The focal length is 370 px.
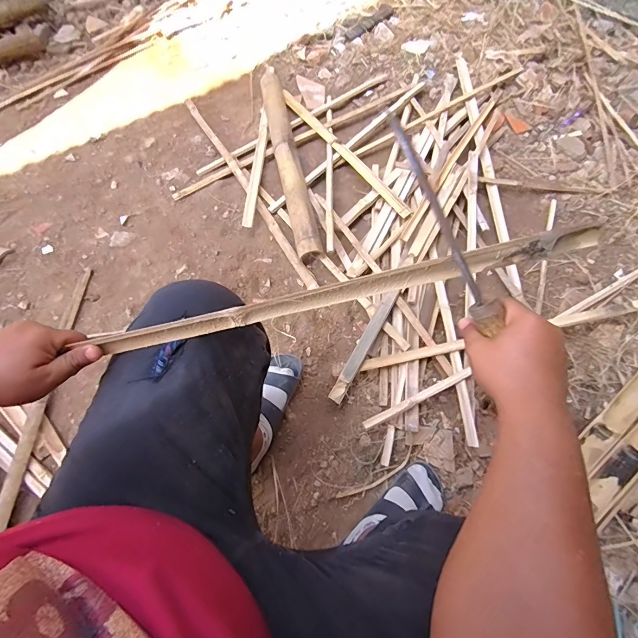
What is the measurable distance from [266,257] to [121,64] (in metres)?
1.13

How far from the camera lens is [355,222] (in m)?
1.07

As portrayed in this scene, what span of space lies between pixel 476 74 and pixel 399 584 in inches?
60.03

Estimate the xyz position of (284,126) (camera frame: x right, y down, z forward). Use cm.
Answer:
(-11.0, -62.3, 120.0)

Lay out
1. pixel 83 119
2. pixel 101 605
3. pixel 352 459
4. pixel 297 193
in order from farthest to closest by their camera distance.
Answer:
1. pixel 83 119
2. pixel 297 193
3. pixel 352 459
4. pixel 101 605

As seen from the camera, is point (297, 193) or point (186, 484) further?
point (297, 193)

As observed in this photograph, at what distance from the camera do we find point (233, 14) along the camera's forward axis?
160.1cm

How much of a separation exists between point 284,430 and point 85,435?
448mm

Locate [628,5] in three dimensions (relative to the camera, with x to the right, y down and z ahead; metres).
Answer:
(1.217, -1.231, 1.458)

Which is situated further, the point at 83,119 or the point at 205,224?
the point at 83,119

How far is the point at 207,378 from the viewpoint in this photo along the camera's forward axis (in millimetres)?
417

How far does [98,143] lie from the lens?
1.26 meters

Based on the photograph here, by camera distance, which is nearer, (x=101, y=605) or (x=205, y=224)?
(x=101, y=605)

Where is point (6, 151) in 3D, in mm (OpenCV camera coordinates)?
(-1077, -576, 1278)

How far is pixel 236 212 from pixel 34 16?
1.43 meters

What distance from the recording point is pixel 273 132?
119.7 centimetres

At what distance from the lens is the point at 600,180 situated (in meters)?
1.11

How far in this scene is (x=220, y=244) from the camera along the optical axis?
3.407 feet

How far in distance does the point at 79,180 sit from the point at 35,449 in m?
0.83

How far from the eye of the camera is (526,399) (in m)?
0.32

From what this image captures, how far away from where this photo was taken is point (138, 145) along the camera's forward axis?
1.24m

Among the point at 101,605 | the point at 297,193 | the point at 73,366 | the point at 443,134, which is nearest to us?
the point at 101,605

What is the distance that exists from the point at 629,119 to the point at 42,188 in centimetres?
186.4
